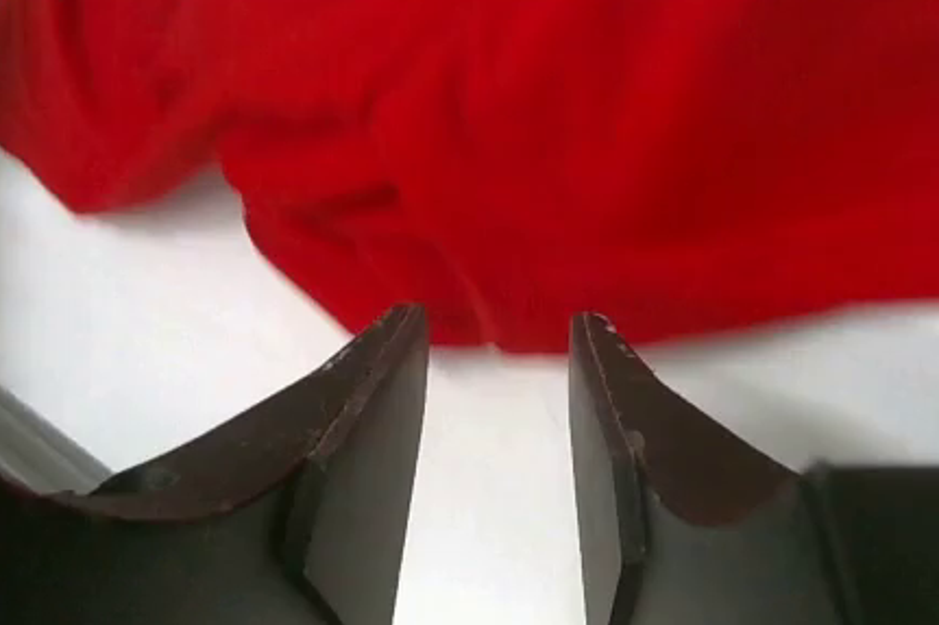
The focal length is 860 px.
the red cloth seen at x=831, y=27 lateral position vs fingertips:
6 centimeters right
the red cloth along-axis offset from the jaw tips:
5 centimeters
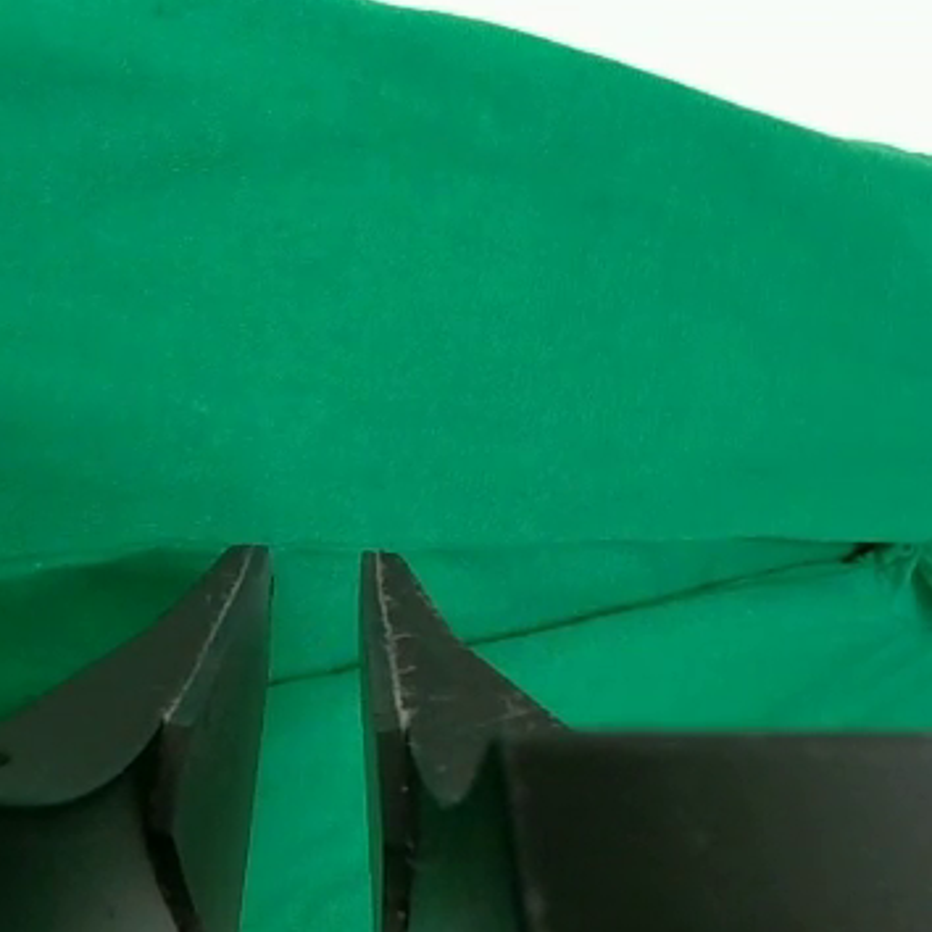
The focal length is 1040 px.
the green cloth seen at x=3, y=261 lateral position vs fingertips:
5 centimeters left
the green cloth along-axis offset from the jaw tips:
4 centimeters
